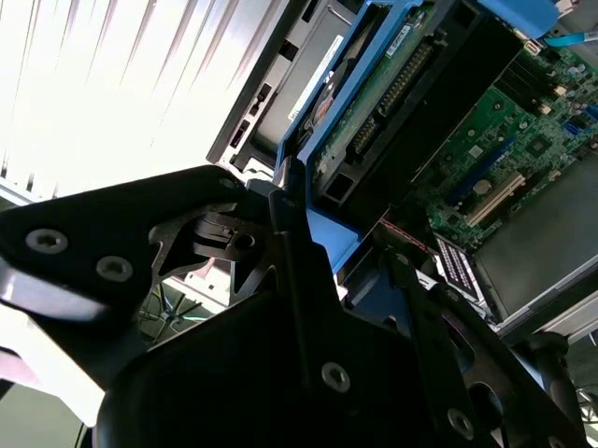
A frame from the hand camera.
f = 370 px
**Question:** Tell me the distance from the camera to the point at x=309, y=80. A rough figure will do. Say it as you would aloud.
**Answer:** Eleven inches

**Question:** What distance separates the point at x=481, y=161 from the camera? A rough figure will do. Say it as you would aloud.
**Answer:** Seventeen inches

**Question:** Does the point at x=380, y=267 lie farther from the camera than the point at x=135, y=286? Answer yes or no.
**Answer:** Yes

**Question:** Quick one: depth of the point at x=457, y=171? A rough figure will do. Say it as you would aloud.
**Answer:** Eighteen inches

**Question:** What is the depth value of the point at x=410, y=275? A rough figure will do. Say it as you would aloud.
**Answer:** Five inches

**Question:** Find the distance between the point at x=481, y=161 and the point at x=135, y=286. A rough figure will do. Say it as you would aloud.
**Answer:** Eighteen inches

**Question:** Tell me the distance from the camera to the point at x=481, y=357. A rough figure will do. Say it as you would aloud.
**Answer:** Four inches

